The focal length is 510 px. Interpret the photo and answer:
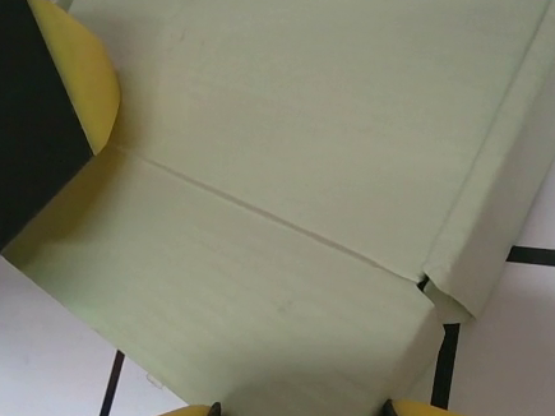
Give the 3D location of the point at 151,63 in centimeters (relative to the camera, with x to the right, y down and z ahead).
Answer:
(-3.3, -3.8, 13.7)

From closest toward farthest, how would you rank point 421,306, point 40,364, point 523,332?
point 421,306, point 523,332, point 40,364

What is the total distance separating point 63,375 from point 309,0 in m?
0.141

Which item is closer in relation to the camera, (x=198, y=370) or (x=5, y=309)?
(x=198, y=370)

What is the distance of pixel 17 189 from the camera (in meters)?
0.105

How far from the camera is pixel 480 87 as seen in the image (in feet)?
0.302

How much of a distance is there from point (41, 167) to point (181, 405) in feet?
0.255

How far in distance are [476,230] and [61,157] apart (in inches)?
3.45

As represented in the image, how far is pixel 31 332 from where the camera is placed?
7.17 inches

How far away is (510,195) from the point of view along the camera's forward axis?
3.89 inches

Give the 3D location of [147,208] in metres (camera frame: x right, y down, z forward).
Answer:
(-0.031, 0.000, 0.121)

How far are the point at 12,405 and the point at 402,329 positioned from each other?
15.3 cm

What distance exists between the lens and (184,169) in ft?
0.393

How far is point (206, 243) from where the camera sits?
110 millimetres

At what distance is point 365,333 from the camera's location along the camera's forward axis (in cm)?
8.8

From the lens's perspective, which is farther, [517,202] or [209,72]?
[209,72]

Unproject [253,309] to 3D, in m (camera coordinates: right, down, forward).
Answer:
(-0.005, 0.020, 0.099)

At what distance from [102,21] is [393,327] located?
123 mm

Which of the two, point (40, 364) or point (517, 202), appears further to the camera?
point (40, 364)

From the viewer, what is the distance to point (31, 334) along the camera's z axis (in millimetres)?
182

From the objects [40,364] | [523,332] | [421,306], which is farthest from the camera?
[40,364]

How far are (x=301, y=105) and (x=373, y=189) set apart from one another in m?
0.027

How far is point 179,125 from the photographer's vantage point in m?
0.125
